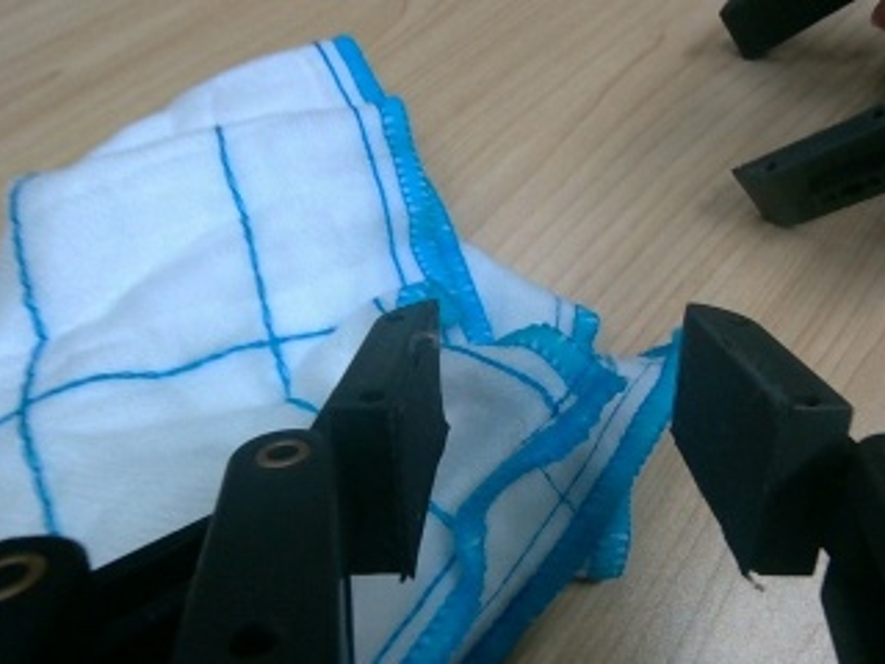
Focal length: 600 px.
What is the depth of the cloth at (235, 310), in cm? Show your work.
Physical span: about 15.3 cm
Edge pixels: (4, 237), (653, 444)
Span in pixels = sqrt((653 - 4)^2 + (444 - 237)^2) = 681 px
Depth = focal length * physical span / span in pixels = 600 * 15.3 / 681 = 13.5 cm
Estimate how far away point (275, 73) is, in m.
0.18
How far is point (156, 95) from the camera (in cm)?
21.0
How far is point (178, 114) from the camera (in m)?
0.17
